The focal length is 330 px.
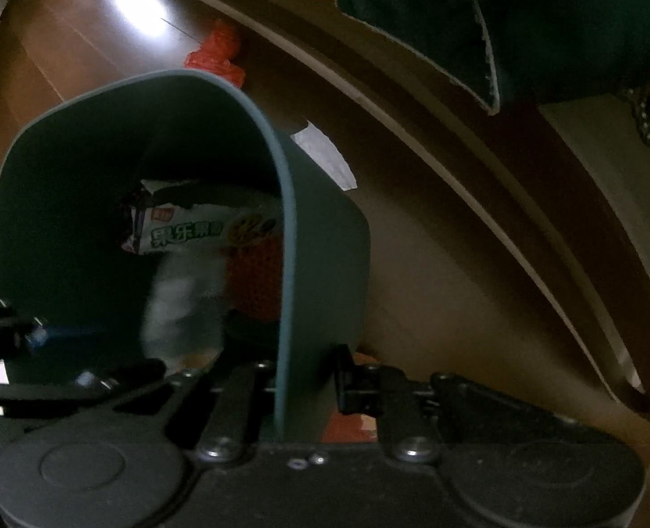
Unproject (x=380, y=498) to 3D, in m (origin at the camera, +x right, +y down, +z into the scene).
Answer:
(0.009, 0.036, 0.042)

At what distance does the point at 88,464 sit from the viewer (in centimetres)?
4.0

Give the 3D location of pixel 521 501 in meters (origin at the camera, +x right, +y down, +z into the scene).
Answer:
(0.031, 0.037, 0.035)

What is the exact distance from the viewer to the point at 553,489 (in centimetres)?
3.6

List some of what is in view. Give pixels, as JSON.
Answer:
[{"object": "dark green cloth", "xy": [528, 24]}, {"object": "dark green bin", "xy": [317, 244]}, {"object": "snack packet", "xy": [196, 236]}]

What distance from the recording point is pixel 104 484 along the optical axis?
3.7 cm

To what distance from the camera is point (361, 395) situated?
9.3cm

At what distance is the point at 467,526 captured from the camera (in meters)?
0.033

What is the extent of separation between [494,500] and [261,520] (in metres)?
0.036

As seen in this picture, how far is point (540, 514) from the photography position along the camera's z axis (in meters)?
0.031

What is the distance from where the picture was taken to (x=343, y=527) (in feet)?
0.120

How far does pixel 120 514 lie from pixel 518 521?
2.33 inches

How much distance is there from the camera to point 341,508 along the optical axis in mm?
40
